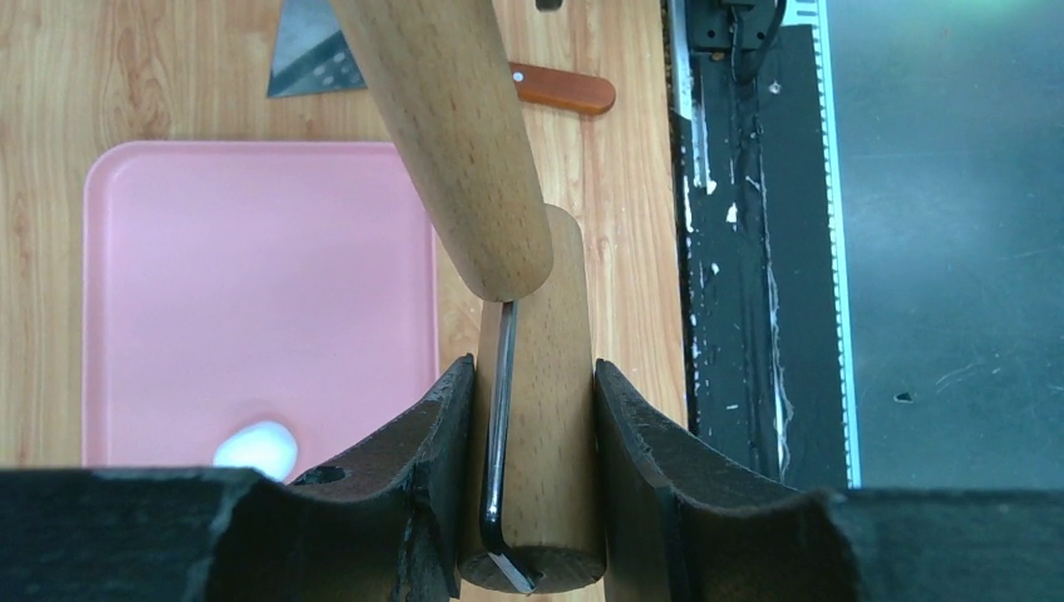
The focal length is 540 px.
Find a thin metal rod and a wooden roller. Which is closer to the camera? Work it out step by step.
Thin metal rod: pixel (522, 577), depth ≈ 10.4 cm
Wooden roller: pixel (427, 43), depth ≈ 8.3 cm
Comparison: 8.3 < 10.4
Answer: wooden roller
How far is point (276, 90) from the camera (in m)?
0.373
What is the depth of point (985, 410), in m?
0.431
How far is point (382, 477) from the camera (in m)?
0.073
